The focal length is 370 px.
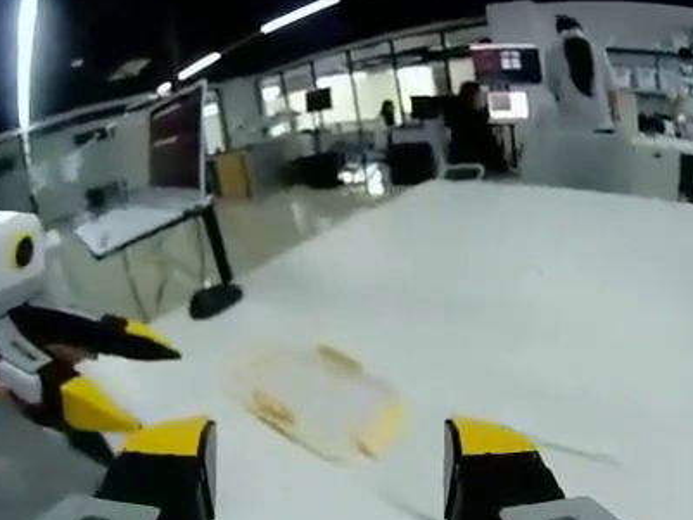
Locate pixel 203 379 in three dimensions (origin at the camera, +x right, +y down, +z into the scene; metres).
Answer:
(-0.176, 0.150, 0.414)

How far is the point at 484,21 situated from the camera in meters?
4.257

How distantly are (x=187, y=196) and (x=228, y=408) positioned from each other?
50.6 centimetres

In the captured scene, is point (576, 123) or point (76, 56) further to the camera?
point (76, 56)

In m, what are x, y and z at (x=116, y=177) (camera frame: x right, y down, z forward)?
(-3.367, -1.209, 4.519)

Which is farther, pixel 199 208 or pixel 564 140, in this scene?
pixel 564 140

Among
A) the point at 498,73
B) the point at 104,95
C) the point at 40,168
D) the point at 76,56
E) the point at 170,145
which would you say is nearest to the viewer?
the point at 170,145

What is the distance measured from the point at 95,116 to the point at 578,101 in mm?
5975

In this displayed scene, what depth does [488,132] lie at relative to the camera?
2.793m

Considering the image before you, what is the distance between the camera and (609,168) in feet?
3.724

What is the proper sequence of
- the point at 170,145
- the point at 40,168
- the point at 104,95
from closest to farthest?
the point at 170,145, the point at 40,168, the point at 104,95

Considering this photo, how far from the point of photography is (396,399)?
35.3 cm

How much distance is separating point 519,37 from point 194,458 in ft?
18.649

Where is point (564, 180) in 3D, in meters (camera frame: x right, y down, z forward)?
(0.888, -0.314, 1.274)

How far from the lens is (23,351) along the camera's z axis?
15.9cm

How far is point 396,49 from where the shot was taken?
4755 millimetres

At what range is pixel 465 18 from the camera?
4303 millimetres

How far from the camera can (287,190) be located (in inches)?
199.71

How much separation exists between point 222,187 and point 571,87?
4517mm

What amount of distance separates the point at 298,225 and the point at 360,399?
10.558 ft

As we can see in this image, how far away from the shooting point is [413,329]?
0.466 m

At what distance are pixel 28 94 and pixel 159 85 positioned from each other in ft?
7.228

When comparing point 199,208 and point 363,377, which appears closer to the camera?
point 363,377
